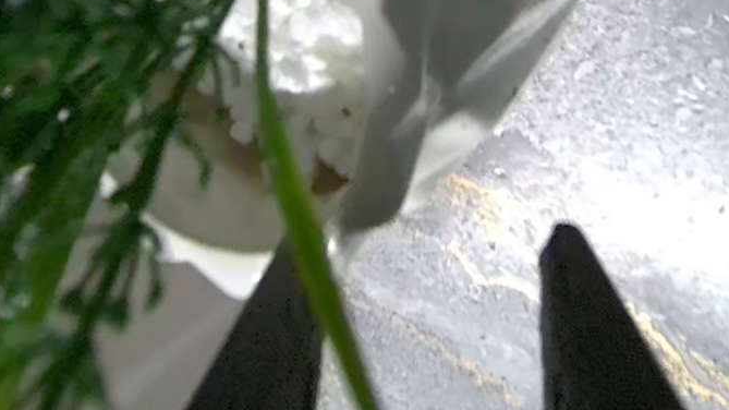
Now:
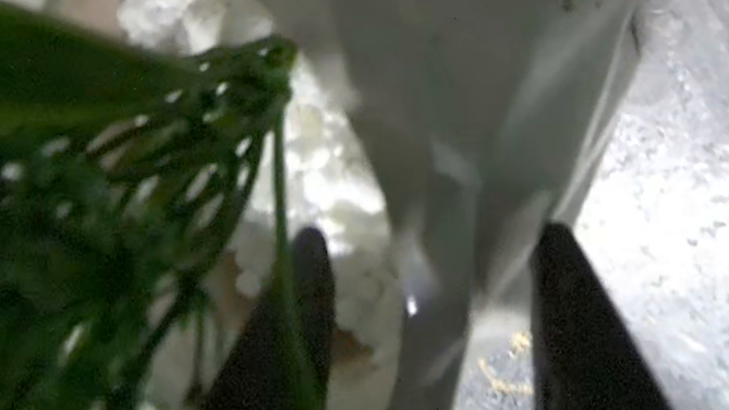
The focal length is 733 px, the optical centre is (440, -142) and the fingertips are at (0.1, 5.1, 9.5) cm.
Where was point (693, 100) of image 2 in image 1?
out of view
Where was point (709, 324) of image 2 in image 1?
[671, 202]
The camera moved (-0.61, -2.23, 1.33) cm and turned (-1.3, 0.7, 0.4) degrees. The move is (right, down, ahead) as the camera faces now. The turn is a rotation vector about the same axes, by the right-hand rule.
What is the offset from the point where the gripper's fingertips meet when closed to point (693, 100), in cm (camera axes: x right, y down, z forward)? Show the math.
In image 1: out of view, so can't triangulate
Depth ≈ 14.2 cm
Right of the camera ≈ 4.9 cm
Down from the camera ≈ 4.4 cm
From the fingertips = (right, down, depth) − fingertips = (4.9, 4.4, 14.2) − (0.1, 5.1, 9.5) = (4.8, -0.7, 4.7) cm
Would closing now pinch that exact spot? no
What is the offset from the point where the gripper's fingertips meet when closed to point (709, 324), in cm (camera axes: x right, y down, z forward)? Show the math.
In image 1: (671, 202)
Lens distortion: small
Without the rotation = (671, 202) rotated by (1.3, -0.7, -0.4) degrees = (661, 179)
Disparity in y = 179 − 324 = -145 px
Pixels from centre = 179 − (-142) = 321 px
Depth = (focal length × move down − pixels from centre × move ahead) ÷ disparity = (733 × (-2.23) − 321 × 1.33) ÷ (-145) = (-1634.59 − 426.93) ÷ (-145) = -2061.52 ÷ (-145) = 14.2 cm
Right of the camera ≈ 5.2 cm
Down from the camera ≈ 8.4 cm
From the fingertips = (right, down, depth) − fingertips = (5.2, 8.4, 14.2) − (0.1, 5.1, 9.5) = (5.1, 3.3, 4.7) cm
Would closing now pinch that exact spot? no
